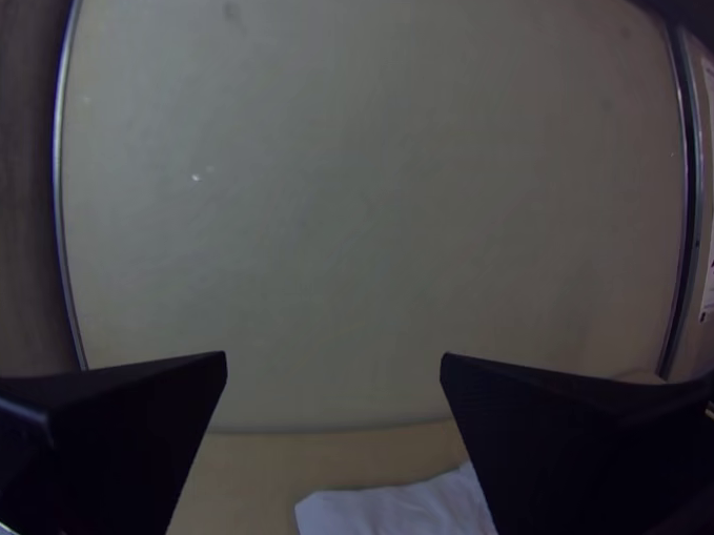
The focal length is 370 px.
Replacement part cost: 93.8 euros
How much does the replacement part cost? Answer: 93.8 euros
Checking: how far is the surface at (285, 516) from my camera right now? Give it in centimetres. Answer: 42.6 cm.
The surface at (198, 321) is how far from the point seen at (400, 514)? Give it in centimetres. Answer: 45.4 cm.
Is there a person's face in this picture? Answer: No, there isn't.
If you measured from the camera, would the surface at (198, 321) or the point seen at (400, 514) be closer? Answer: The point seen at (400, 514).
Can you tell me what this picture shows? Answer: Two dark gripper fingers are in front of a large, plain greyish panel with metal-looking edges, with a piece of white material on a tan surface below.
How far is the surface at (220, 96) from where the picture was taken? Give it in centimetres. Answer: 50.9 cm.
